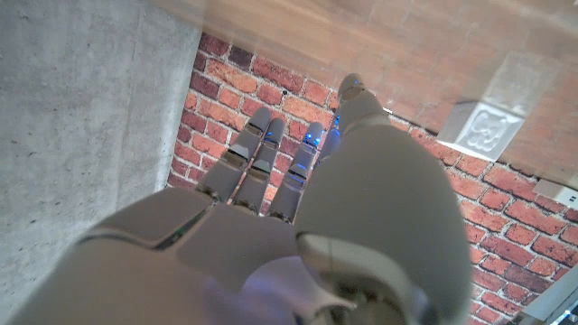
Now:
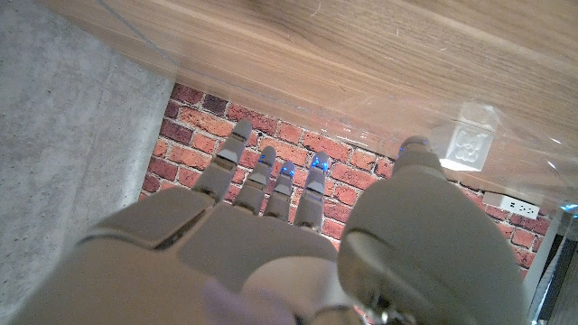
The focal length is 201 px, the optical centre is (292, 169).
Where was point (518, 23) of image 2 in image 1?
out of view
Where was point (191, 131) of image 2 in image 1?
[218, 85]
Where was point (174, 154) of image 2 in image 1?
[203, 108]
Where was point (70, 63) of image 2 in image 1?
[103, 14]
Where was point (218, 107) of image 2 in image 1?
[243, 61]
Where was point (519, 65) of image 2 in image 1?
out of view
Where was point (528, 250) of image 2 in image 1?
[576, 248]
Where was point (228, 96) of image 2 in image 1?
[253, 49]
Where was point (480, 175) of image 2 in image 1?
[534, 162]
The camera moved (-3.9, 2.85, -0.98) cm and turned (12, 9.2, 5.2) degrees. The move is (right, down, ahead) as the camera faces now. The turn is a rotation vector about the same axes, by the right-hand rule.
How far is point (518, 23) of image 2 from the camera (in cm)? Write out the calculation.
Same point in image 1: out of view, so can't triangulate
Estimated depth ≈ 12.3 cm
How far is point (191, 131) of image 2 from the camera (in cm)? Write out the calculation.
Same point in image 1: (218, 85)
Lens distortion: small, but non-square pixels can throw off triangulation
Estimated depth ≈ 74.4 cm
